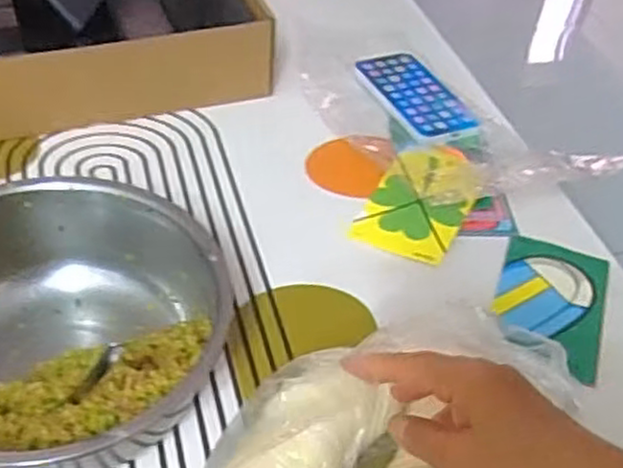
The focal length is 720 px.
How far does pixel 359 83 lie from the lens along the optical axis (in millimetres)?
785

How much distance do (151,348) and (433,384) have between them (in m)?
0.188

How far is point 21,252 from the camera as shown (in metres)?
0.496

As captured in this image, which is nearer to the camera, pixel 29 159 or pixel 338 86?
pixel 29 159

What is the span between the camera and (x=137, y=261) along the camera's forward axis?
504 millimetres

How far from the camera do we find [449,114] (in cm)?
74.7

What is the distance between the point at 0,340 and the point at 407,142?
41.7 cm

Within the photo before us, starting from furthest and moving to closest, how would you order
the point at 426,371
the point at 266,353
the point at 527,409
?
1. the point at 266,353
2. the point at 426,371
3. the point at 527,409

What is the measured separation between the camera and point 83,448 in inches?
15.34

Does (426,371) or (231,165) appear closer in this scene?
(426,371)

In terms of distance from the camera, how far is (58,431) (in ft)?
1.286

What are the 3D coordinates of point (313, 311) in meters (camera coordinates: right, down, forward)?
(0.001, 0.060, 0.543)

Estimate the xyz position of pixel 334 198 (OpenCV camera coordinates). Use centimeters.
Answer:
(1.9, -3.0, 65.9)

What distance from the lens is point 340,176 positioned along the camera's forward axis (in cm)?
67.5

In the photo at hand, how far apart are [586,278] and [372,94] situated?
11.75 inches

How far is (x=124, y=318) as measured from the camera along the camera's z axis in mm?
536

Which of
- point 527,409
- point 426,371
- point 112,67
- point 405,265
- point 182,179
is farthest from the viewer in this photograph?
point 112,67

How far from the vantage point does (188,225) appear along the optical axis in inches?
19.44

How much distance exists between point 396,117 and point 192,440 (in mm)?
409

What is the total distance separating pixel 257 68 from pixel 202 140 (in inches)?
4.14

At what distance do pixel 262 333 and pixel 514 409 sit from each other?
26.2 cm

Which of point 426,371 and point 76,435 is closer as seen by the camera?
point 426,371

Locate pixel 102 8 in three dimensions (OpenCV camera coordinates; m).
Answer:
(-0.216, -0.228, 0.769)
